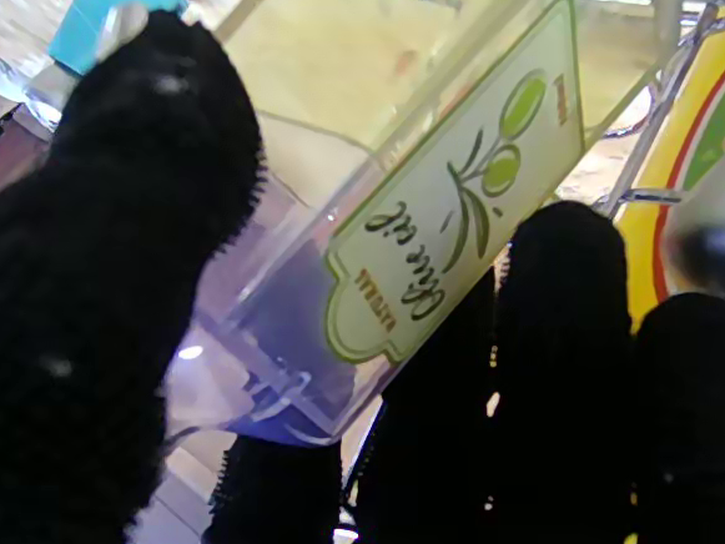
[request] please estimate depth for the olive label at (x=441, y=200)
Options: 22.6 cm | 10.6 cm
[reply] 10.6 cm
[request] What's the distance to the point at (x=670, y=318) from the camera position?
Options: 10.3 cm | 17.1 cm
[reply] 10.3 cm
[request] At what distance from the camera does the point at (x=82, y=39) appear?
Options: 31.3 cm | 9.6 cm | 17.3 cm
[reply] 31.3 cm
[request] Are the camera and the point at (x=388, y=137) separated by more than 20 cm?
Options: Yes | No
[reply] No
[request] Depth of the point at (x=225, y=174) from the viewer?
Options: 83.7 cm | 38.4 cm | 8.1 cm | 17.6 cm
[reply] 8.1 cm
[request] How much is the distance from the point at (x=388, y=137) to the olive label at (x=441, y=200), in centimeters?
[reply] 1.3 cm
